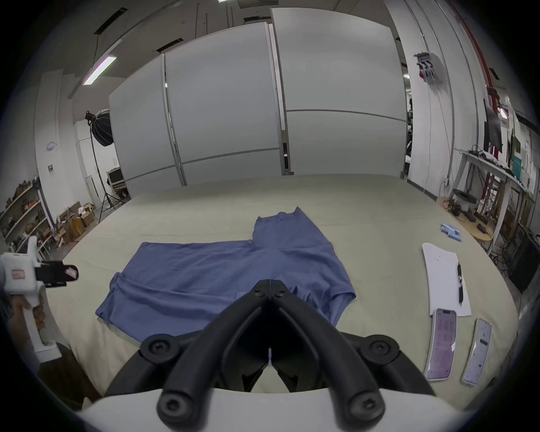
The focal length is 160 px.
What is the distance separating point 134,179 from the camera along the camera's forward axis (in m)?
1.416

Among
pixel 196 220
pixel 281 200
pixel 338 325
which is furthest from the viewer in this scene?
pixel 281 200

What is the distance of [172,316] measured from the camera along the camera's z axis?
0.250 m

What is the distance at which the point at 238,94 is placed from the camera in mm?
1012

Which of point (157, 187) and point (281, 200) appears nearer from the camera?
point (281, 200)

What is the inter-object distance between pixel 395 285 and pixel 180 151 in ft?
5.519

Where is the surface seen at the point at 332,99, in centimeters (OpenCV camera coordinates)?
(49.2, -91.7, 97.0)

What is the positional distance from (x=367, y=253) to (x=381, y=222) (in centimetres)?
17.2

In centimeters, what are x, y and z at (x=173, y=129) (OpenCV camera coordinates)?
(-88.3, -80.0, 116.2)

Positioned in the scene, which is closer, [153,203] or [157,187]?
[153,203]

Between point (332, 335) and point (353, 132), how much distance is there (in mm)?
1431

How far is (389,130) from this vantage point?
102.3 centimetres

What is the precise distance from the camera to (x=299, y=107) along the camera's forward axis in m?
1.036

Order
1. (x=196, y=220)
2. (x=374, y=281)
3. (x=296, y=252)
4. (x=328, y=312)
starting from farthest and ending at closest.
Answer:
(x=196, y=220) > (x=296, y=252) > (x=374, y=281) > (x=328, y=312)

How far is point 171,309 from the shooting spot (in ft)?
0.860

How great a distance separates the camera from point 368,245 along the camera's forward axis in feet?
1.199

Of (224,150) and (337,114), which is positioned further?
(224,150)

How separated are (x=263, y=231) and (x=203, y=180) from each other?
3.879 ft

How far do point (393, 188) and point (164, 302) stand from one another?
1.025 metres

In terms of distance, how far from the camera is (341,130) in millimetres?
1092

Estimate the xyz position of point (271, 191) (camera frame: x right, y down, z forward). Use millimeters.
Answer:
(7, -119, 743)

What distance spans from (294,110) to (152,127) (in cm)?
135.1

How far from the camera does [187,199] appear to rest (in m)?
0.788
